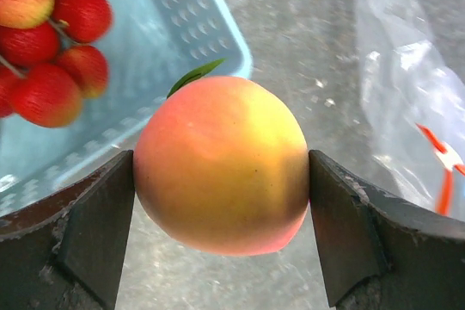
i need to know: does the peach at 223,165 go farther from the camera or closer to the camera when it's moved to the light blue basket at 174,26?

farther

The light blue basket at 174,26 doesn't move. Which direction in the frame, up or down, does the peach have to travel to reach it?

up

Robot gripper fingers open to 4.7 cm: is the peach narrow enough to fit between them? True or false?

false

